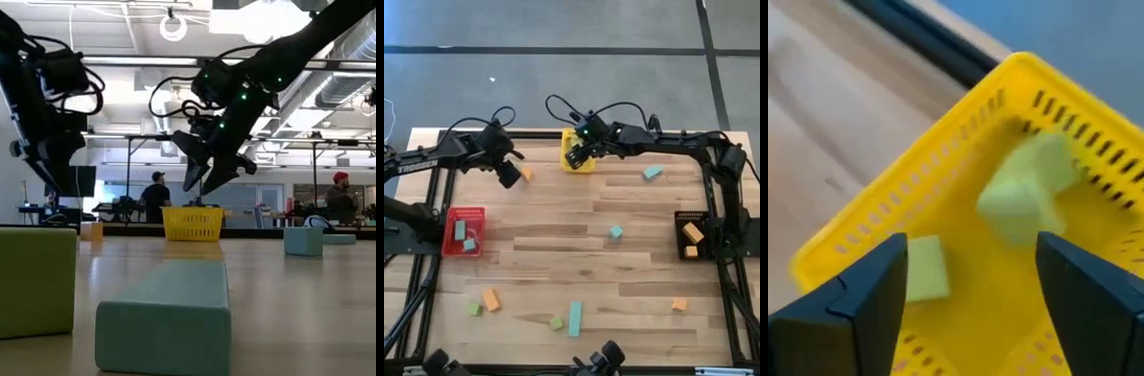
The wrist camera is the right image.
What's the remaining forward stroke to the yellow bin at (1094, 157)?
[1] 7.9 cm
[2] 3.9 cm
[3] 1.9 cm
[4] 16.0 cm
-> 1
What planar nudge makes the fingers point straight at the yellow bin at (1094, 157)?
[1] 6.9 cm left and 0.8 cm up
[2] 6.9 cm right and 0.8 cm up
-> 2
